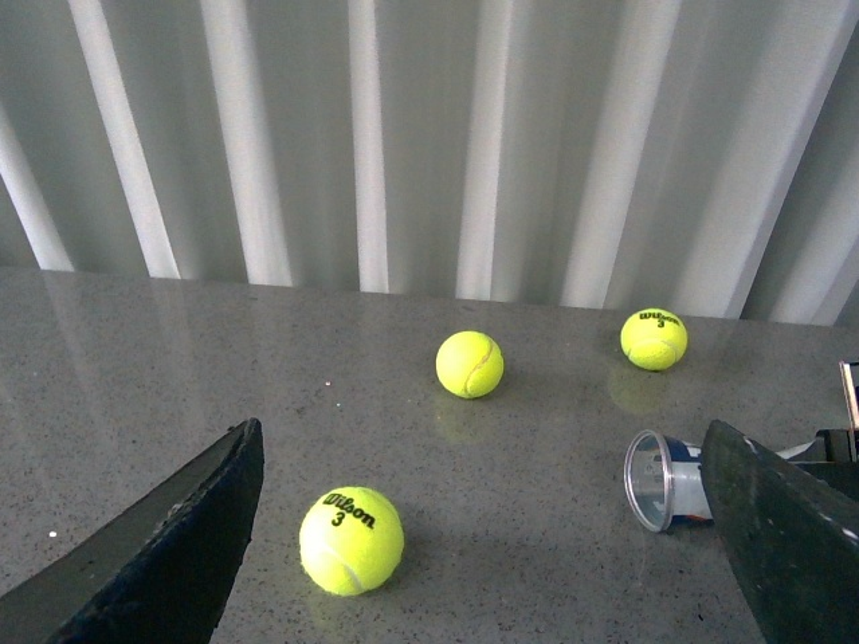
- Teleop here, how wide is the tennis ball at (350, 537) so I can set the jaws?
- 6.6 cm
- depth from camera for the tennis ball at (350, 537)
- 32.9 cm
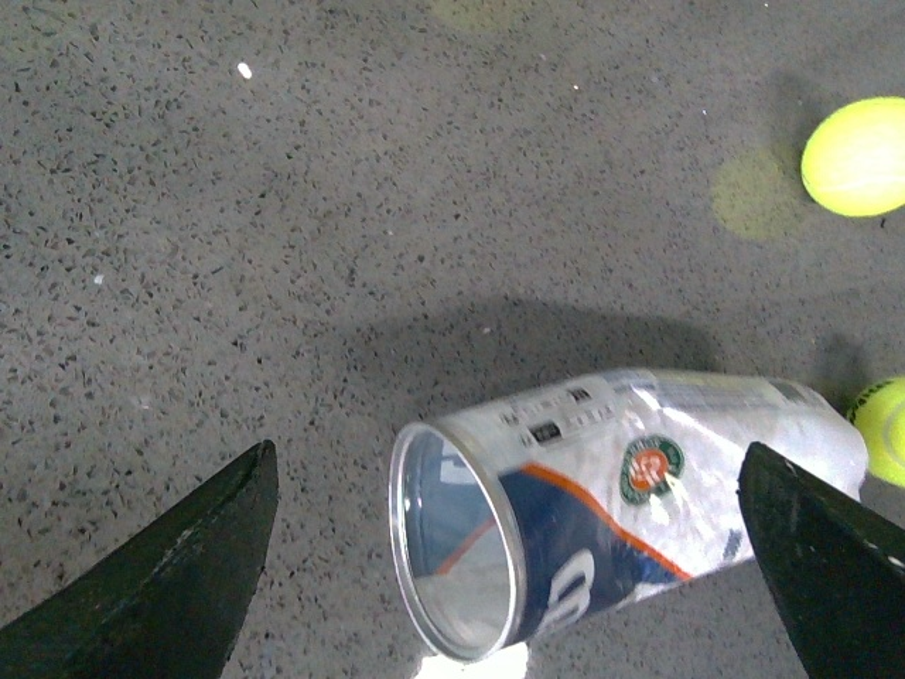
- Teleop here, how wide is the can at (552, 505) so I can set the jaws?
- 8.0 cm
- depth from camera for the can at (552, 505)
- 16.7 cm
